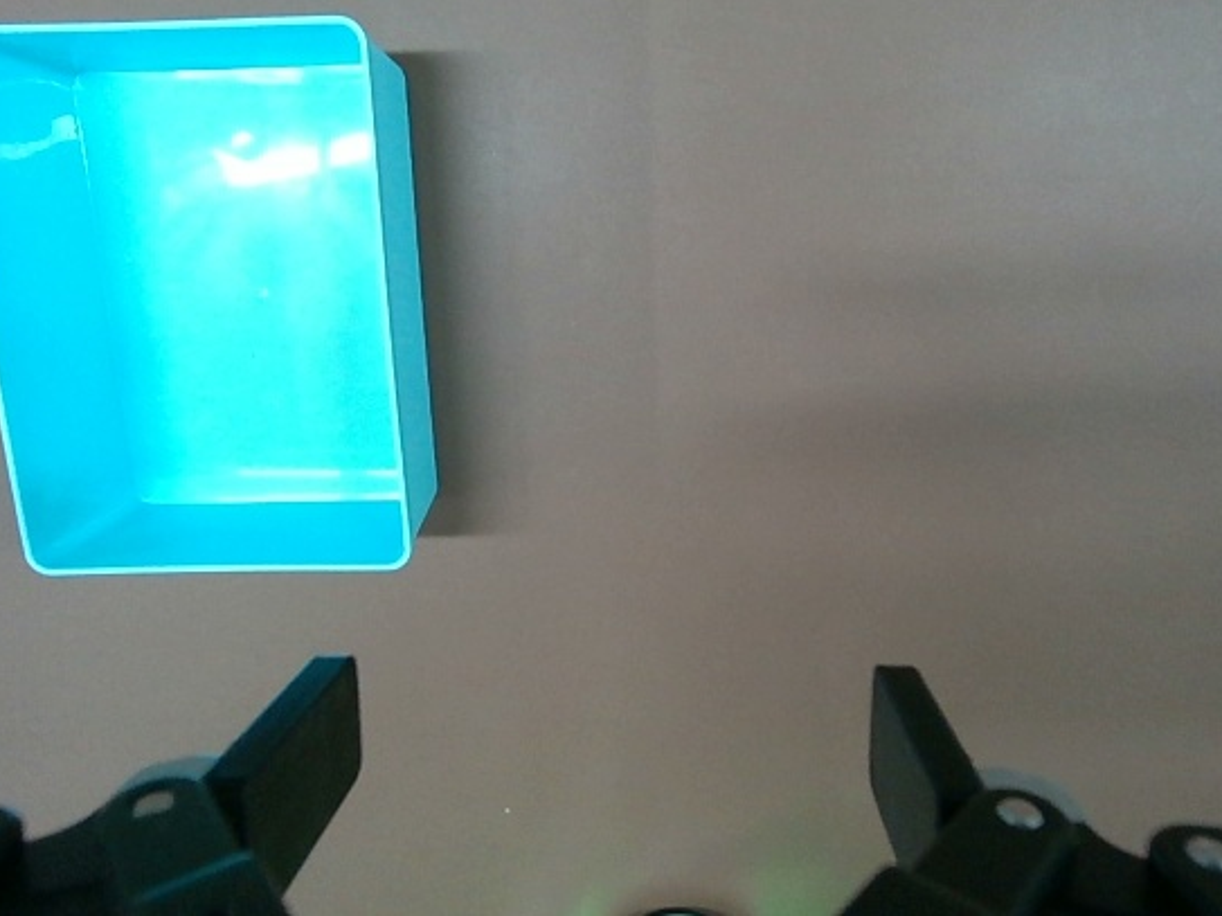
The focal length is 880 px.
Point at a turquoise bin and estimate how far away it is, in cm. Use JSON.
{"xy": [185, 194], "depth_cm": 58.2}
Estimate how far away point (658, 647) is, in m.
0.652
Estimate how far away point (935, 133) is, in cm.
57.4
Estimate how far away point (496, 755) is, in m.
0.671
